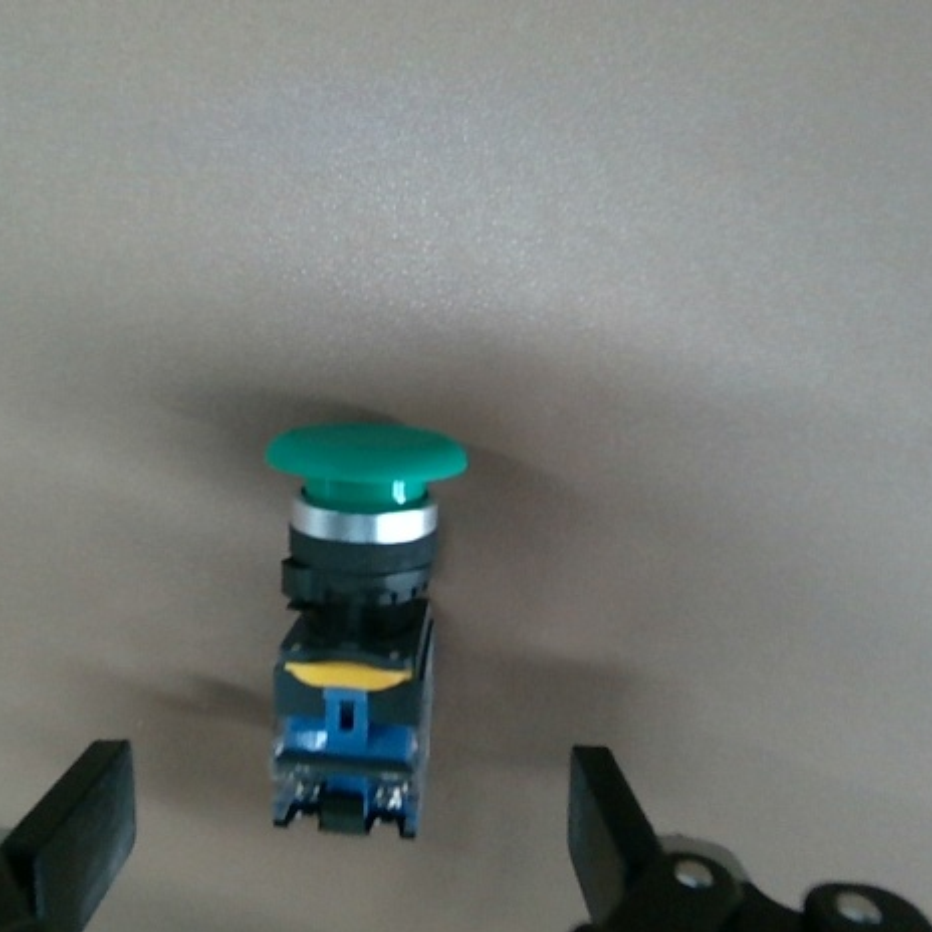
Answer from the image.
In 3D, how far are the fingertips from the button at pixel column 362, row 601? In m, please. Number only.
0.040

